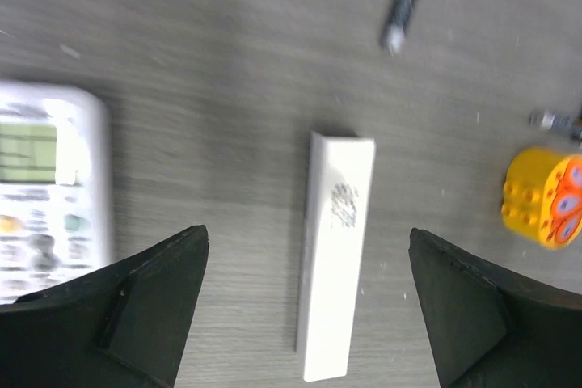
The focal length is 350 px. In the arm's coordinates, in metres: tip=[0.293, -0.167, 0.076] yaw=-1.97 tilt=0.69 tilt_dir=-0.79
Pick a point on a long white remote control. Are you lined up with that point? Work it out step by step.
Long white remote control: at (40, 222)
Spot straight below the gripper: (277, 203)
Error right in the image ~ -0.109 m
Error up in the image ~ 0.005 m, after correcting for the viewing angle (in raw pixels, the point is below the landing spot)
Image right, in the arm's axes = (cos(yaw), sin(yaw)) = (cos(-1.97), sin(-1.97)) = (-0.389, -0.921)
Image up, in the arm's axes = (-sin(yaw), cos(yaw)) = (0.921, -0.389)
Move = error right * image right + error up * image up = -0.109 * (-0.389, -0.921) + 0.005 * (0.921, -0.389) = (0.047, 0.098) m
Goal = tip + move = (0.293, -0.167) + (0.047, 0.098) = (0.340, -0.069) m
Length of the move = sqrt(0.047**2 + 0.098**2) = 0.109 m
Lined up (within 0.02 m)? 0.109 >= 0.02, so no
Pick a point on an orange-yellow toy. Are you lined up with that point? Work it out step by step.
Orange-yellow toy: at (548, 183)
Spot straight below the gripper: (277, 203)
Error right in the image ~ 0.164 m
Error up in the image ~ 0.008 m
Image right, in the arm's axes = (cos(yaw), sin(yaw)) = (cos(-1.97), sin(-1.97)) = (-0.389, -0.921)
Image up, in the arm's axes = (-sin(yaw), cos(yaw)) = (0.921, -0.389)
Move = error right * image right + error up * image up = 0.164 * (-0.389, -0.921) + 0.008 * (0.921, -0.389) = (-0.056, -0.154) m
Goal = tip + move = (0.293, -0.167) + (-0.056, -0.154) = (0.237, -0.321) m
Length of the move = sqrt((-0.056)**2 + (-0.154)**2) = 0.164 m
Lined up (within 0.02 m)? 0.164 >= 0.02, so no
